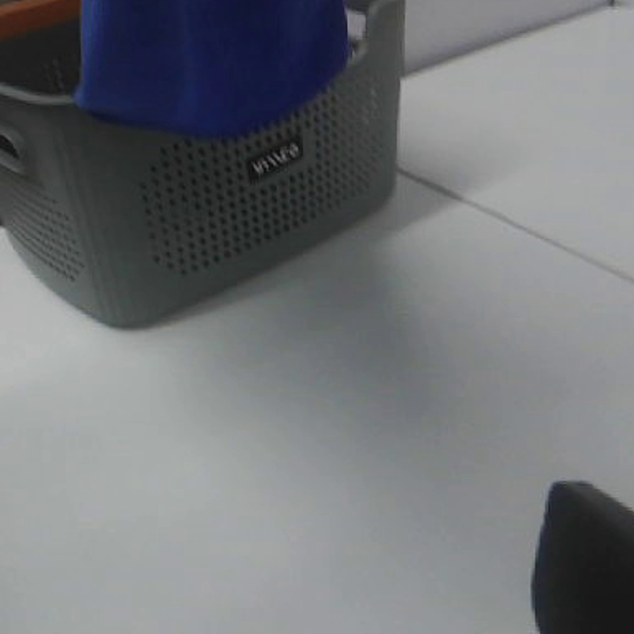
Project the fingertip-to-towel seen at (206, 37) vector onto the approach axis: how long is it (cm)? Return JSON. Answer: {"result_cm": 37.4}
Which way is the towel seen at (206, 37) from the gripper, left or right? Return JSON. Answer: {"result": "left"}
Relative to the claw's center line in the wrist camera, how far up or down is the towel seen at (206, 37) (cm)? Return JSON. Count down as positive. Answer: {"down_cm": -6.0}
